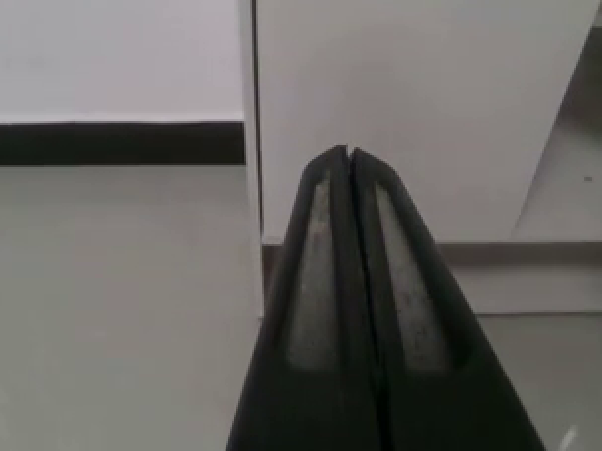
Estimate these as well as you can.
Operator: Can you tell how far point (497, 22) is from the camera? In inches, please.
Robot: 18.3 inches.
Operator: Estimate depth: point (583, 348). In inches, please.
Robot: 29.3 inches.
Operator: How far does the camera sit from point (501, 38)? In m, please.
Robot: 0.474 metres.
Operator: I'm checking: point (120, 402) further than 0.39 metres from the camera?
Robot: Yes.
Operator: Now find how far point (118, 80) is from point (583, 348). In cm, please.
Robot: 63.7 centimetres.
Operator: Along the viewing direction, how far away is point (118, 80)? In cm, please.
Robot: 81.3 centimetres.
